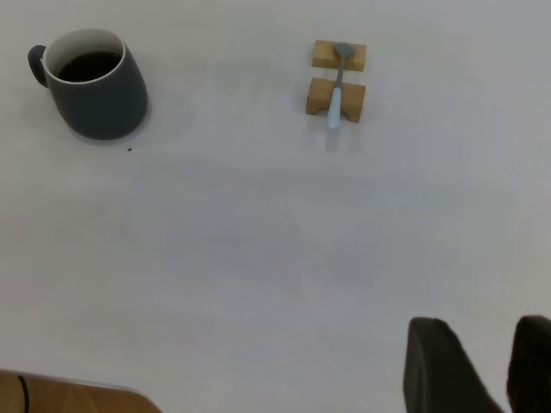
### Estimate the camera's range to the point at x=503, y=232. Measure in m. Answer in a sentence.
I'd estimate 0.525 metres.

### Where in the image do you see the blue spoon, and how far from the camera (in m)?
x=336, y=89, 0.570 metres

